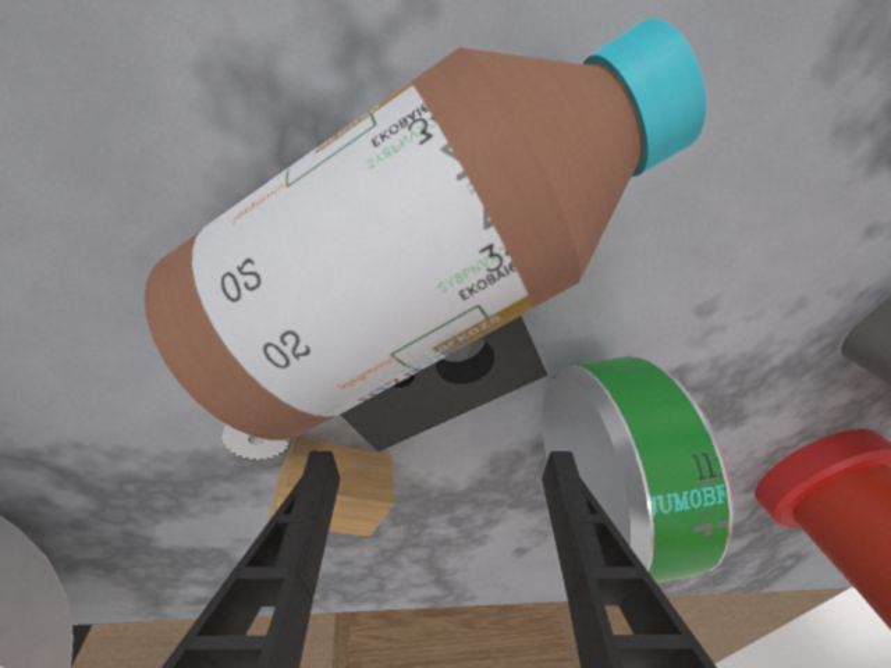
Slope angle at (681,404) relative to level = 77°
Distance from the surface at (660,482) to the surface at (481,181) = 106mm
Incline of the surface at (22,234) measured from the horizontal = 0°
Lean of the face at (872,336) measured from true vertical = 0°
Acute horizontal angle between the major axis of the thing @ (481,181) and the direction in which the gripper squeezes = 30°
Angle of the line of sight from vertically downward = 36°
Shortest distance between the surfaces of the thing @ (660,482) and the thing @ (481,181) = 48mm
